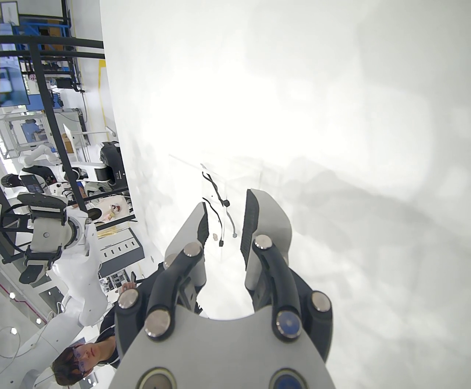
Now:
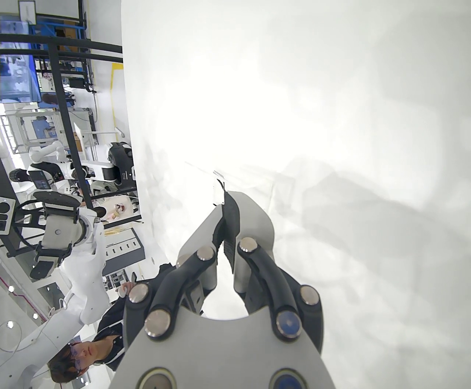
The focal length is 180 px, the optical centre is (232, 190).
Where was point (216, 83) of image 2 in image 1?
[196, 70]
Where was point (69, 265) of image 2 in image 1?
[63, 268]
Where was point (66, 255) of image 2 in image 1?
[56, 258]
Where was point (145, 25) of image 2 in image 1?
[123, 17]
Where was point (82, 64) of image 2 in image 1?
[68, 63]
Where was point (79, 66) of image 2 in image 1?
[66, 65]
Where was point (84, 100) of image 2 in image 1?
[72, 100]
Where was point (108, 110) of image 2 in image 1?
[97, 109]
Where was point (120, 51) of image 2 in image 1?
[101, 47]
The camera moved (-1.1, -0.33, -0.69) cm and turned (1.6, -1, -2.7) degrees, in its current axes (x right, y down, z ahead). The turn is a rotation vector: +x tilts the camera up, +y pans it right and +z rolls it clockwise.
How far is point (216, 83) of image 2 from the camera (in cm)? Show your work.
In image 1: (196, 70)
Lens distortion: small
Corrected for the turn = (196, 70) rotated by (-1.6, 1, 2.7) degrees = (205, 76)
Shift in x = 205 - 216 = -11 px
Pixels from centre = 205 - 232 = -27 px
Depth = (focal length * move right - pixels from centre * move ahead) / shift = (180 * (-1.1) - (-27) * (-0.69)) / (-11) = (-198 - 18.63) / (-11) = -216.63 / (-11) = 19.7 cm
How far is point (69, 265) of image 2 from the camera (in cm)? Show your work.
In image 1: (63, 268)
Lens distortion: too large to triangulate
Depth by eye: about 42.5 cm
